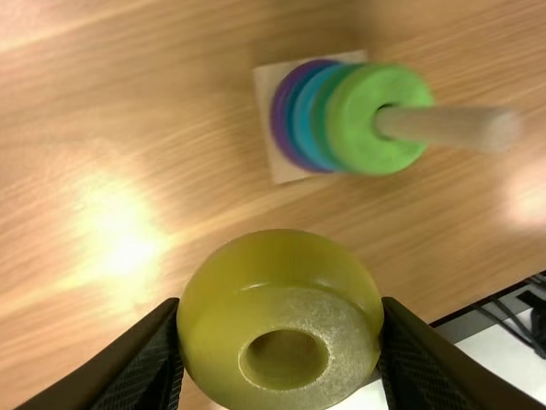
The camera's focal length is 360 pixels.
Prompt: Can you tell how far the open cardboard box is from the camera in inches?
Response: I don't see an open cardboard box.

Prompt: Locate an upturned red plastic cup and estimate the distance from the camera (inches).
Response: I don't see an upturned red plastic cup.

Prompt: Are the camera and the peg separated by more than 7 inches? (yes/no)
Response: No

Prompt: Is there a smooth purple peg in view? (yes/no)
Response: No

